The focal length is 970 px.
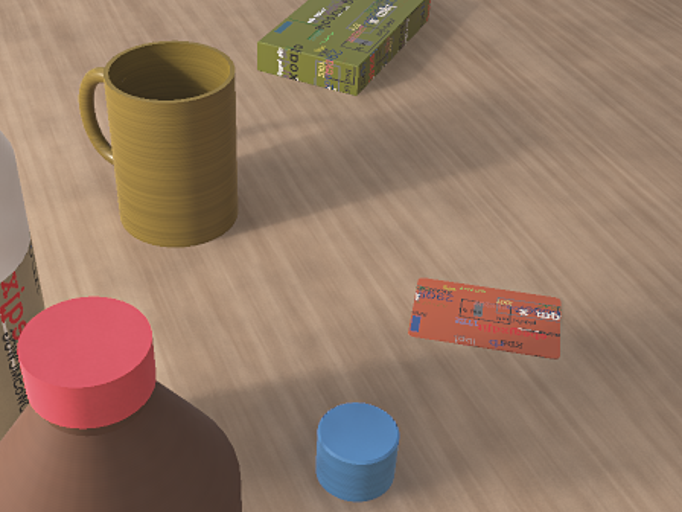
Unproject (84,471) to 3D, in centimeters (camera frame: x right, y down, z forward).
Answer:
(-5.8, 4.9, 21.6)

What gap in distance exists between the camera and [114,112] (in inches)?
22.48

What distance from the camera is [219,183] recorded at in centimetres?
60.4

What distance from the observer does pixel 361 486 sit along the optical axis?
0.459 metres

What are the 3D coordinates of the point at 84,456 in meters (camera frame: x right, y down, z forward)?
(-0.058, 0.046, 0.216)

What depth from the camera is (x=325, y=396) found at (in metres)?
0.521

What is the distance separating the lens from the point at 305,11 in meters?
0.840

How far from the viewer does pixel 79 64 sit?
2.636ft

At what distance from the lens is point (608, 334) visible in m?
0.573

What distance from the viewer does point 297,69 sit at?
2.591 ft

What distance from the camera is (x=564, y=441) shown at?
1.659 ft
